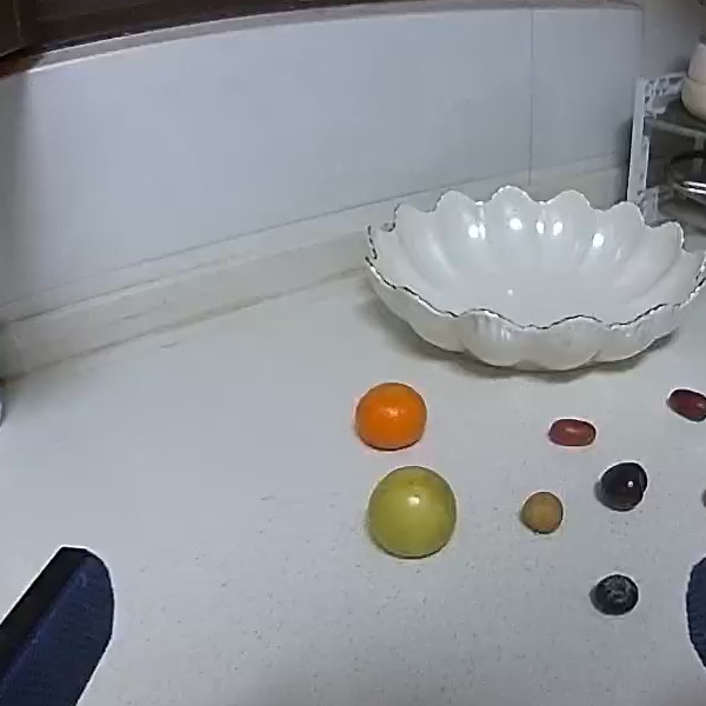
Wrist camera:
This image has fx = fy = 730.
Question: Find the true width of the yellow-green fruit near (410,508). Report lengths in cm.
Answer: 4.7

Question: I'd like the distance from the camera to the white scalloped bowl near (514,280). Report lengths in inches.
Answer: 26.1

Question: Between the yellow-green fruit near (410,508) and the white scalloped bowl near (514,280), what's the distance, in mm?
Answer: 343

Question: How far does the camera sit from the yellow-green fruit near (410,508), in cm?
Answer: 37.0

